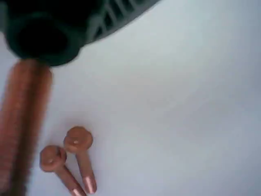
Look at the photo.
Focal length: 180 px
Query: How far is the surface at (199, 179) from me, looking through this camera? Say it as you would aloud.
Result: Nineteen centimetres
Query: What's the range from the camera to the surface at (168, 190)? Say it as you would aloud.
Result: Nineteen centimetres
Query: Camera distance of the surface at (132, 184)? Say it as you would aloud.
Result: Twenty centimetres
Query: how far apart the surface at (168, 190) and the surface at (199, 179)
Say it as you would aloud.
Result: Three centimetres
